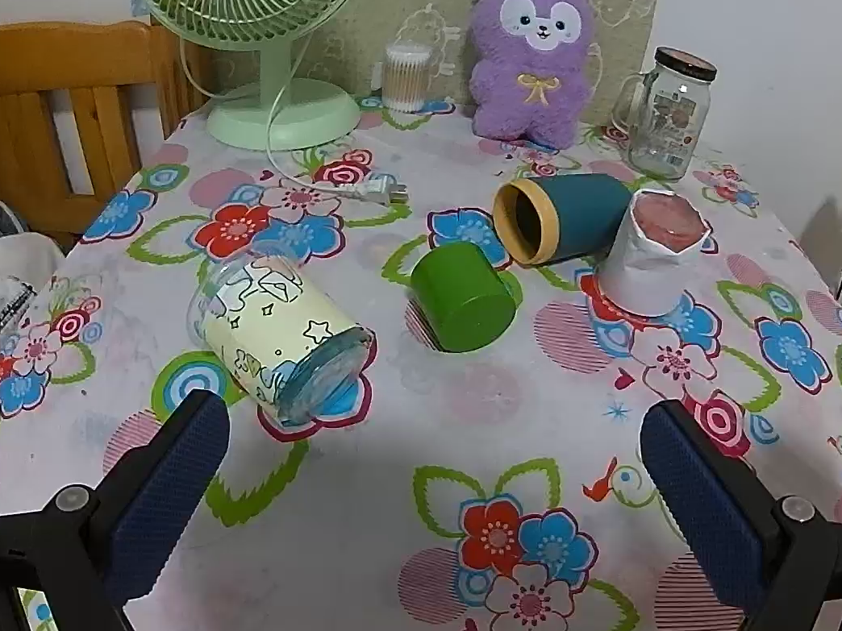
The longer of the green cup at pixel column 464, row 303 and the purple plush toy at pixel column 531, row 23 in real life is the purple plush toy.
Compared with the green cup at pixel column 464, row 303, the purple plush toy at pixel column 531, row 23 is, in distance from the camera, farther.
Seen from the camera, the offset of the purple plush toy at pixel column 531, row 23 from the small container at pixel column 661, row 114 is 0.144 m to the left, 0.097 m up and 0.002 m forward.
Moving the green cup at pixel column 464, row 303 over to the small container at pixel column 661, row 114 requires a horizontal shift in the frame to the right.
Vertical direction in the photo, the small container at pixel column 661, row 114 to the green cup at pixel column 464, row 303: down.
